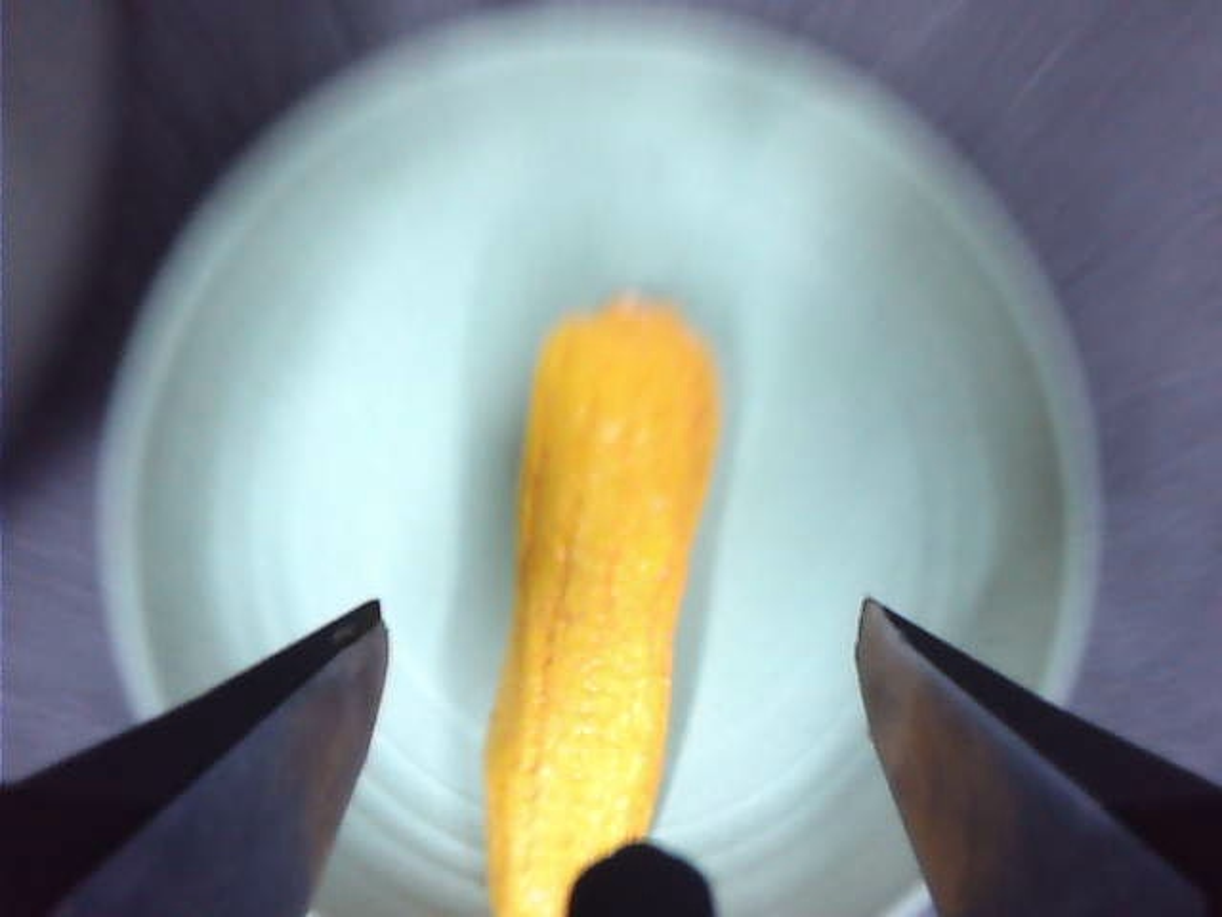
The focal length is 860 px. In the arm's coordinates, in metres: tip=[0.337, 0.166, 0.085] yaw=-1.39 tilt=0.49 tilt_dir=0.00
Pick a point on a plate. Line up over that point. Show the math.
Plate: pixel (520, 167)
Spot straight below the gripper: (608, 609)
Offset right in the picture: about -0.019 m
Offset up in the picture: about 0.094 m
Picture right, in the arm's axes = (cos(yaw), sin(yaw)) = (cos(-1.39), sin(-1.39)) = (0.180, -0.984)
Picture up, in the arm's axes = (-sin(yaw), cos(yaw)) = (0.984, 0.180)
Move = offset right * picture right + offset up * picture up = -0.019 * (0.180, -0.984) + 0.094 * (0.984, 0.180) = (0.089, 0.036) m
New position = tip + move = (0.337, 0.166) + (0.089, 0.036) = (0.426, 0.202) m
Distance to move = sqrt(0.089^2 + 0.036^2) = 0.096 m
Lined up to begin with (within 0.02 m)? 0.096 >= 0.02, so no
